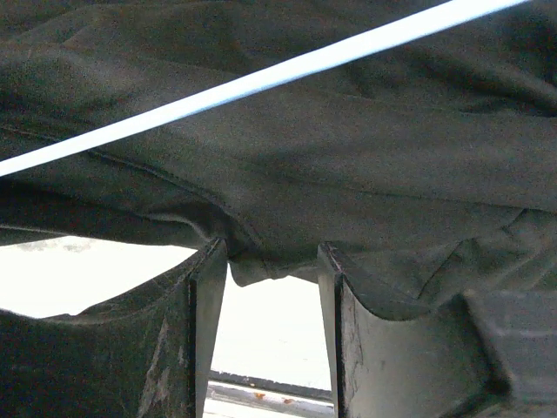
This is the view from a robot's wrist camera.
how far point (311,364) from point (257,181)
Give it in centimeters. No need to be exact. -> 18 cm
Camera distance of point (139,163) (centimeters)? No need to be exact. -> 14 cm
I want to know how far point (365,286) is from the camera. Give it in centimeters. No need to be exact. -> 9 cm
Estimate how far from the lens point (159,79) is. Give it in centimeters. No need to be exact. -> 13 cm
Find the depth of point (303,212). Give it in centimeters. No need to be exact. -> 16 cm
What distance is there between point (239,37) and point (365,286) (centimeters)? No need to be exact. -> 13 cm
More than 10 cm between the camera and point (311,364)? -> yes
